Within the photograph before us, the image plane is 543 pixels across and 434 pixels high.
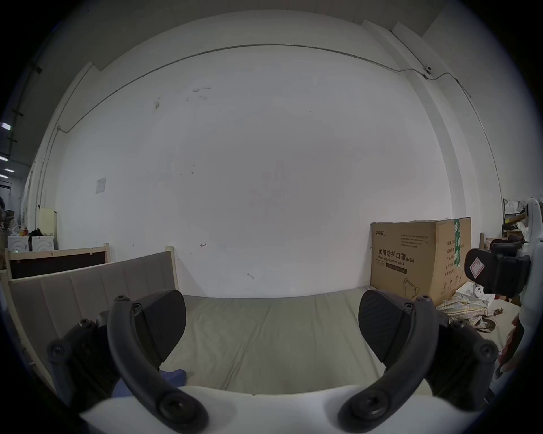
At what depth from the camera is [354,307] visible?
768 millimetres

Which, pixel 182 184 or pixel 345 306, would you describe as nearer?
pixel 345 306

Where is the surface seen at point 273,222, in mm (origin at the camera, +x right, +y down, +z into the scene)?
(13, 30, 1089)

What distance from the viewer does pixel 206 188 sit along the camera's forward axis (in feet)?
3.60

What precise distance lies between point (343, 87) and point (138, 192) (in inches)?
85.05

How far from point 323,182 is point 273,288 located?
83.5 centimetres

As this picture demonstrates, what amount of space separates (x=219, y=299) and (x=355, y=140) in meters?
1.62

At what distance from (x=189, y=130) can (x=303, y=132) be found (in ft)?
3.10

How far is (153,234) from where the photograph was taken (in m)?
1.08

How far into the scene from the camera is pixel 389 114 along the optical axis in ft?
3.60

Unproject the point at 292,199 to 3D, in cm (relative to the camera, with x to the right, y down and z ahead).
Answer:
(14.0, -12.4, 109.8)

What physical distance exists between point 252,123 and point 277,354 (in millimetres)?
1436

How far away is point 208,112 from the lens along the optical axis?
112.8 cm

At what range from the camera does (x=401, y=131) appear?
108.7 centimetres

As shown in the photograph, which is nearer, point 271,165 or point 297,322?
point 297,322

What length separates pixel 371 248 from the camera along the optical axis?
1082 mm

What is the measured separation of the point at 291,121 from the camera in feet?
3.69

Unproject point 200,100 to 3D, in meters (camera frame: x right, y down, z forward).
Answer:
(-0.658, -1.092, 1.136)

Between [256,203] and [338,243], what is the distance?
0.66 meters

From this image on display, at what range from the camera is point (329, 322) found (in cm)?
66.8
